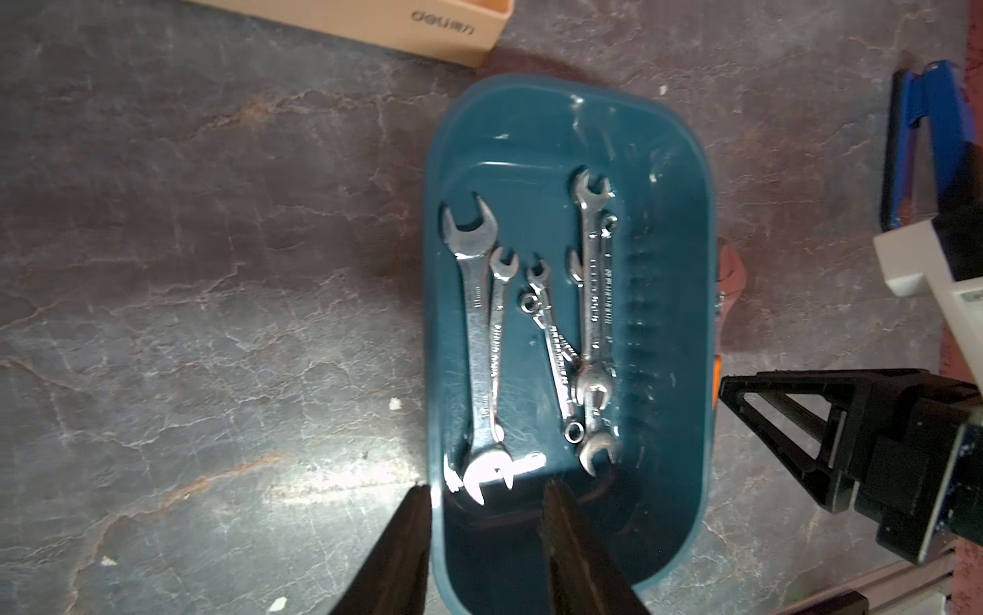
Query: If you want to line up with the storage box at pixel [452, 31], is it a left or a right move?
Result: Left.
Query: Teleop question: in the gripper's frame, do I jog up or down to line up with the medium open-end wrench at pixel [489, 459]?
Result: Down.
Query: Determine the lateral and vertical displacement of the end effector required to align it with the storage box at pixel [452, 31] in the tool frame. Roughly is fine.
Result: Left by 2 centimeters and up by 13 centimeters.
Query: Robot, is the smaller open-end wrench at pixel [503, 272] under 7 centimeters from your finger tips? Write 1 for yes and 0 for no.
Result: 0
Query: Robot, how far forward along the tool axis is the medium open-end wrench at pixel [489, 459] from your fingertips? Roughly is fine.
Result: Roughly 9 centimeters.
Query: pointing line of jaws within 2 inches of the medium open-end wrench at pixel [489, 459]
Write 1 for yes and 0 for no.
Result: 0
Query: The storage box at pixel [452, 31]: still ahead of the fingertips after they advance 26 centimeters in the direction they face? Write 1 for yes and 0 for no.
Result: 0
